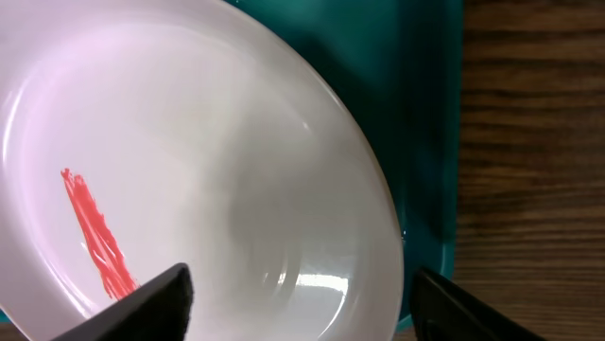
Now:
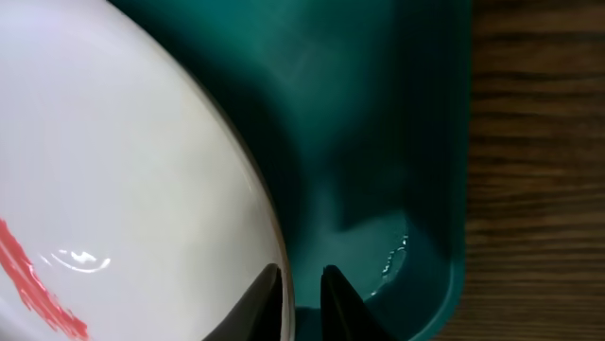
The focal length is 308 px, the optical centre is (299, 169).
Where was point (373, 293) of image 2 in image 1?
hidden
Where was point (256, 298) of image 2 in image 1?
on the gripper
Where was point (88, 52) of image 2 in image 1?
[138, 68]
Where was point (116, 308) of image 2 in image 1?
hidden
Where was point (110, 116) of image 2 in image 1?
[153, 122]
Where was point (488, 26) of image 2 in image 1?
[475, 52]
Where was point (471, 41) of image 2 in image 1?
[461, 64]
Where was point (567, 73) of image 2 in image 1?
[540, 92]
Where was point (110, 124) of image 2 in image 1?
[153, 128]
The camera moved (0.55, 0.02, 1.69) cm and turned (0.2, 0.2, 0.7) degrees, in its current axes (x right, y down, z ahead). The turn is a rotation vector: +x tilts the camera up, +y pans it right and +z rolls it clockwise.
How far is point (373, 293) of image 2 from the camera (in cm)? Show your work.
In image 1: hidden, so can't triangulate
Depth: about 11.9 cm
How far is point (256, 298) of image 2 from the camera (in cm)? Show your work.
In image 1: it moves with the camera, so can't triangulate
Depth: about 7.0 cm
